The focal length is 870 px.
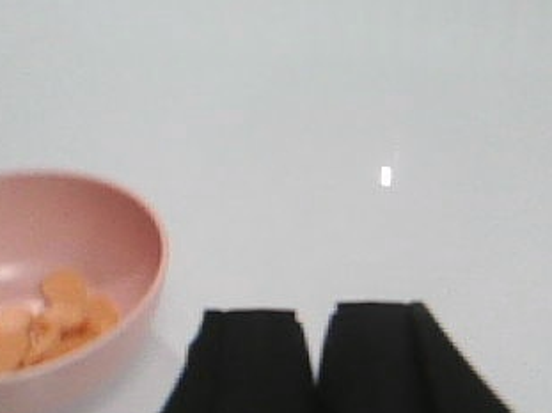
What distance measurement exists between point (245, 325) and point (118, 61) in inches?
21.34

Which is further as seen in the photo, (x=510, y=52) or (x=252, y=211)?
(x=510, y=52)

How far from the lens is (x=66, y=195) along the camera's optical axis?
427mm

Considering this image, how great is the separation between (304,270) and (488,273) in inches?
3.77

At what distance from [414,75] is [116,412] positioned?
1.119ft

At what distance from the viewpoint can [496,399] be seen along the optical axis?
95 mm

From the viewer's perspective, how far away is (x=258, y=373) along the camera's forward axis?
103 millimetres

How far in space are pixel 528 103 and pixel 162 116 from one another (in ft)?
0.813

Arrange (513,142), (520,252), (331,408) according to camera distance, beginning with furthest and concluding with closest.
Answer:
1. (513,142)
2. (520,252)
3. (331,408)

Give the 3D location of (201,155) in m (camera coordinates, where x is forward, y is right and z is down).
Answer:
(0.537, -0.046, -0.032)

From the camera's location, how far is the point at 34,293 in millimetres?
428

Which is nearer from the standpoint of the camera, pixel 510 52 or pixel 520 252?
pixel 520 252

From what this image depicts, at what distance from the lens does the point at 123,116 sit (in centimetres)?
57.1

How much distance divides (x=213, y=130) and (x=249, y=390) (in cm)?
46.6

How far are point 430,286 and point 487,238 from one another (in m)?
0.054

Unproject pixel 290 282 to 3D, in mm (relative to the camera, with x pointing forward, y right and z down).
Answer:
(446, 7, 38)

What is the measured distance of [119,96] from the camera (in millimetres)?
592

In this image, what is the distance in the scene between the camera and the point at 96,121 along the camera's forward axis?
0.567 m

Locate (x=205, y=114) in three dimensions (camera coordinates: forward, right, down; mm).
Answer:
(575, -47, -61)

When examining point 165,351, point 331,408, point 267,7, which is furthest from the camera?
point 267,7

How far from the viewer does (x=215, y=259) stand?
45.8 cm

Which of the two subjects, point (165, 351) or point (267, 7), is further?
point (267, 7)

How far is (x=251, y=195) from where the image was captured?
19.87 inches
